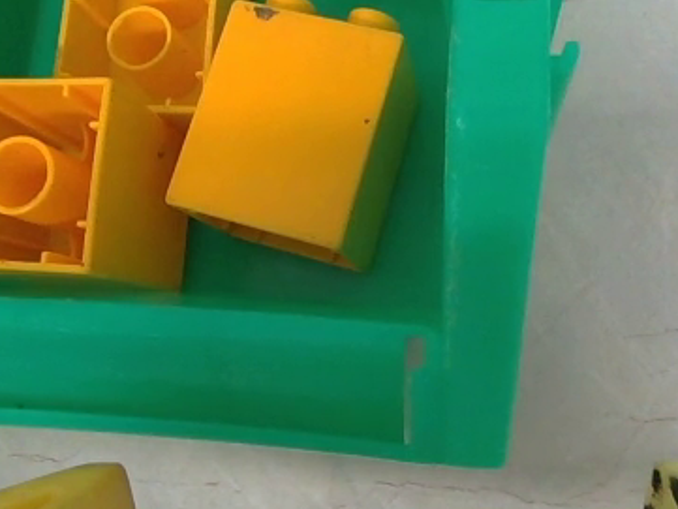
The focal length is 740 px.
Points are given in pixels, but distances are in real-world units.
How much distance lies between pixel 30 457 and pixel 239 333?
0.076 metres

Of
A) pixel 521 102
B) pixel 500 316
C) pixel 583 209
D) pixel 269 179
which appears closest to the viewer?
pixel 521 102

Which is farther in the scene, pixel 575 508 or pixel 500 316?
pixel 575 508

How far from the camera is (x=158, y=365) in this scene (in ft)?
0.394

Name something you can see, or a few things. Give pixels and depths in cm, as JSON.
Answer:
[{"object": "green bin", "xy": [479, 147], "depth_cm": 8.2}, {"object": "blocky yellow-orange bricks", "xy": [292, 128], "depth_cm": 12.3}]

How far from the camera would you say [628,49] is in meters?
0.148

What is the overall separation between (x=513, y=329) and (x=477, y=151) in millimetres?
29

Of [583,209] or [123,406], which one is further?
[583,209]

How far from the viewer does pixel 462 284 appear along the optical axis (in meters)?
0.096

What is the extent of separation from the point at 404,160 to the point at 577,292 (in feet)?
0.143

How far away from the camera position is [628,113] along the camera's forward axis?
147 millimetres

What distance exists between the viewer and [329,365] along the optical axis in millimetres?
115

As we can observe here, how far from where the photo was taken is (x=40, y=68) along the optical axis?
17.0 centimetres

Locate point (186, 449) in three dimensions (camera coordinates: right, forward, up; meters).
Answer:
(-0.031, 0.156, -0.040)

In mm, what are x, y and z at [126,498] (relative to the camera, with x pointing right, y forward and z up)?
(-26, 94, -30)

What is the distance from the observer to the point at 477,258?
0.306 ft

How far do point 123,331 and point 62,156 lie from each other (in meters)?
0.031

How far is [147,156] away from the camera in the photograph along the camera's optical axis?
0.134m
